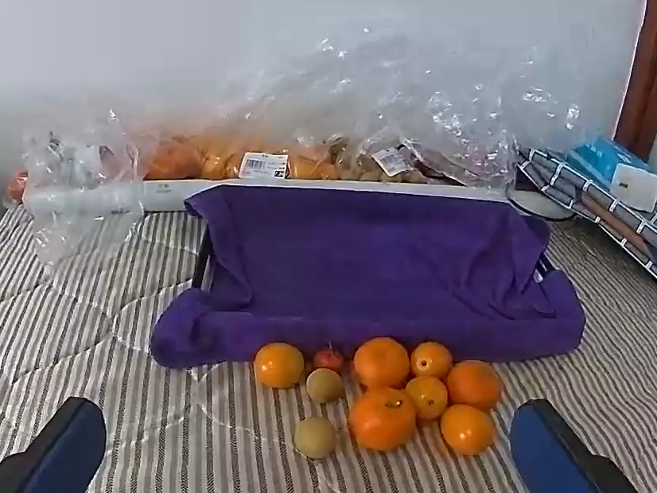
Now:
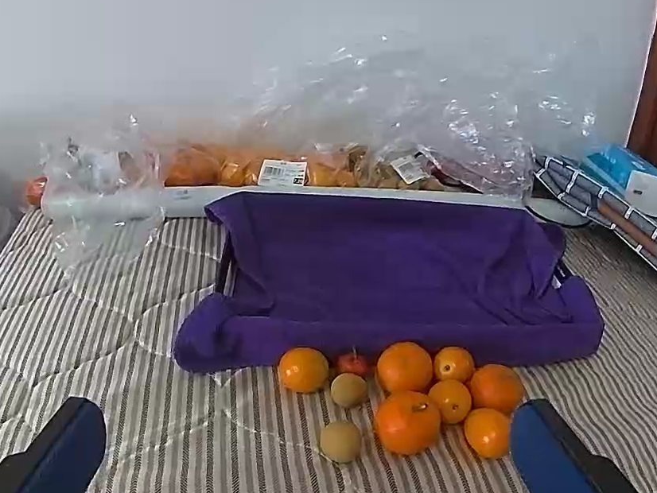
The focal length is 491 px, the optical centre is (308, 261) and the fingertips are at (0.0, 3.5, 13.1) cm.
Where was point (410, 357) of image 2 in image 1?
[386, 352]
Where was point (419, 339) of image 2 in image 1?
[397, 334]
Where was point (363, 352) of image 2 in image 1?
[339, 347]
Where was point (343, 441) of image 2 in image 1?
[317, 437]
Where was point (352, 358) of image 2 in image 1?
[329, 353]
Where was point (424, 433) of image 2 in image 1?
[399, 429]
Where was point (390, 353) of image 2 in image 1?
[367, 348]
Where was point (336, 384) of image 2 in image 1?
[312, 379]
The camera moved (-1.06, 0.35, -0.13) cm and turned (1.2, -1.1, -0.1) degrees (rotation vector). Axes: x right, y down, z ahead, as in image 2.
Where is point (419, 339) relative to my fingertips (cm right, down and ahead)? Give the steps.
Same point in image 1: (397, 334)
Lens distortion: too large to triangulate
Depth ≈ 35.4 cm
Right of the camera ≈ 8.3 cm
Down from the camera ≈ 5.8 cm
Offset = (right, down, depth) − fingertips = (8.3, 5.8, 35.4) − (0.0, 3.5, 13.1) = (8.3, 2.3, 22.3) cm
Would closing now pinch that exact spot? no
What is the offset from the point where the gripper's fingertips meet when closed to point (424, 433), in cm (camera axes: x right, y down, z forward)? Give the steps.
Same point in image 1: (399, 429)
Lens distortion: too large to triangulate
Depth ≈ 28.7 cm
Right of the camera ≈ 7.2 cm
Down from the camera ≈ 10.8 cm
Offset = (right, down, depth) − fingertips = (7.2, 10.8, 28.7) − (0.0, 3.5, 13.1) = (7.2, 7.3, 15.6) cm
Would closing now pinch that exact spot? no
